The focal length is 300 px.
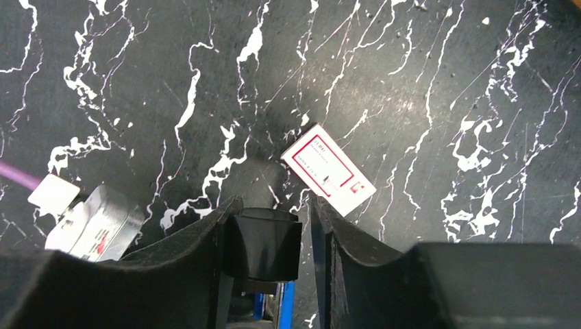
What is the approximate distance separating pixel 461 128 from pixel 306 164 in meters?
0.123

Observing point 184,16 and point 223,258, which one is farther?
point 184,16

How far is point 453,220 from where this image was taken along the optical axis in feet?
0.804

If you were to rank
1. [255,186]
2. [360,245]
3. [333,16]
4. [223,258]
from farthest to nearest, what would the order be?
[255,186]
[333,16]
[223,258]
[360,245]

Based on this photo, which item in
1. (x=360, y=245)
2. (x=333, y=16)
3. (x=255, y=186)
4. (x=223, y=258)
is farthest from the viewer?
(x=255, y=186)

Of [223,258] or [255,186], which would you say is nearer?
[223,258]

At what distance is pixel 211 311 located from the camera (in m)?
0.095

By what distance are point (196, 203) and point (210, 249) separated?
0.171 meters

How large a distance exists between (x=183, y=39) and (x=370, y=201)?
19.5 centimetres

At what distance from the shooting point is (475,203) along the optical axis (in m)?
0.241

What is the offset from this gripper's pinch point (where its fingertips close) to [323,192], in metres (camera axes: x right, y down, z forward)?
(0.033, 0.001, 0.081)

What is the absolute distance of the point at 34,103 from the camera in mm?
244

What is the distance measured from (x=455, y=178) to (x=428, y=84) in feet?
0.257

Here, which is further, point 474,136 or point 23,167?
point 23,167

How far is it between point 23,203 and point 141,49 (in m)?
0.181

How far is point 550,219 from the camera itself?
240 mm

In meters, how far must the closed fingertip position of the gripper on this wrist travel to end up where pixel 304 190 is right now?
0.100

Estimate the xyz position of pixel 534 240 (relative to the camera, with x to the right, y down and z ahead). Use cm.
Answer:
(20.3, 6.1, 24.5)

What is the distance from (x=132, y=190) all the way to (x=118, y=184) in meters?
0.013

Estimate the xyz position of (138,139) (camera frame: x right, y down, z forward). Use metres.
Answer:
(-0.127, -0.023, 0.246)

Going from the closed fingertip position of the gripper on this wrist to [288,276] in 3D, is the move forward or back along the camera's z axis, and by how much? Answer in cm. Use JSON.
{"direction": "back", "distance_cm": 3.2}

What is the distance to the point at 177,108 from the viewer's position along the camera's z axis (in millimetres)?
238

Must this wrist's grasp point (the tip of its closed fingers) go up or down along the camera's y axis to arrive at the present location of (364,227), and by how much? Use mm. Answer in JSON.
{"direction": "down", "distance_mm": 33}

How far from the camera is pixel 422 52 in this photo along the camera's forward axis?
0.217 metres

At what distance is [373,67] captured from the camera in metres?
0.222

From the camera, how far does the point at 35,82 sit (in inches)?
9.45

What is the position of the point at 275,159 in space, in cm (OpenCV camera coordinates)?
(-1.2, -0.7, 24.3)
